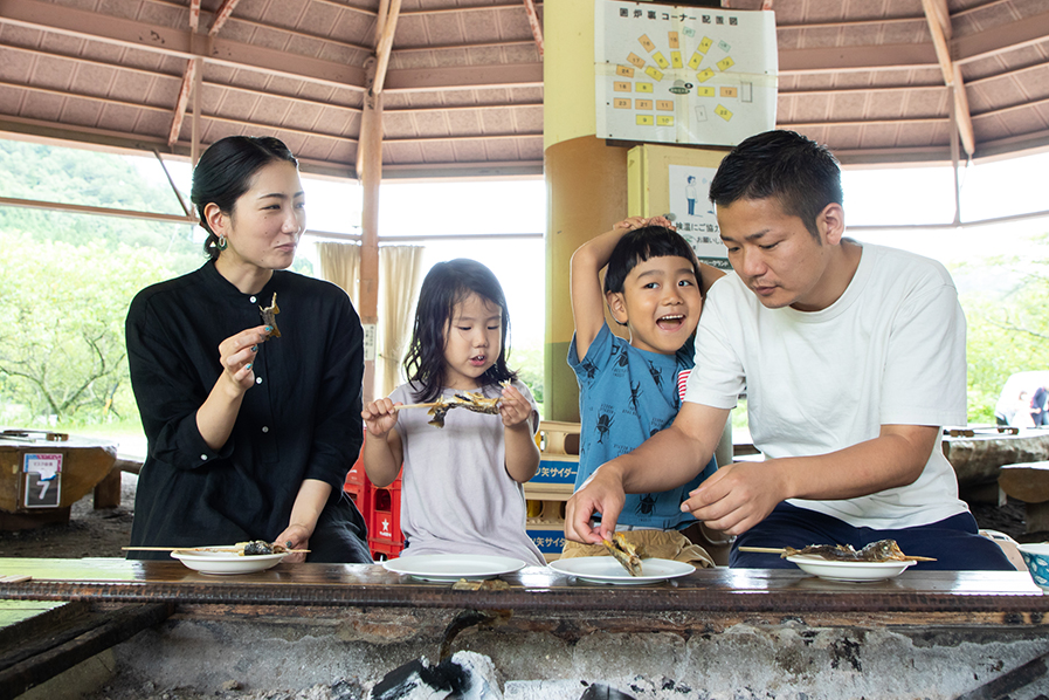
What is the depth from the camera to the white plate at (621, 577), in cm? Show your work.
Opposite edges: (548, 565), (694, 571)
Physical size across the line of sight: about 28.0 cm
Size in the image = sqrt((694 - 548)^2 + (571 - 565)^2) = 146 px
Focal length: about 820 px
Distance = focal length * physical size / size in the image = 820 * 28.0 / 146 = 157.3 cm
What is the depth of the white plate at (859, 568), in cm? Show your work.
Opposite edges: (787, 557), (915, 564)
Physical size across the line of sight: about 23.6 cm
Size in the image = sqrt((915 - 787)^2 + (564 - 557)^2) = 128 px
Distance = focal length * physical size / size in the image = 820 * 23.6 / 128 = 151.2 cm
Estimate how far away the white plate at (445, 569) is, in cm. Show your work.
Opposite edges: (382, 563), (522, 568)
Physical size across the line of sight: about 26.8 cm
Size in the image = sqrt((522 - 382)^2 + (568 - 563)^2) = 140 px
Distance = focal length * physical size / size in the image = 820 * 26.8 / 140 = 157.0 cm
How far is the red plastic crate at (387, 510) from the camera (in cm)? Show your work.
Opposite edges: (397, 479), (401, 549)
Physical size across the line of sight: about 41.5 cm
Size in the image = sqrt((401 - 397)^2 + (549 - 479)^2) = 70 px
Distance = focal length * physical size / size in the image = 820 * 41.5 / 70 = 486.1 cm
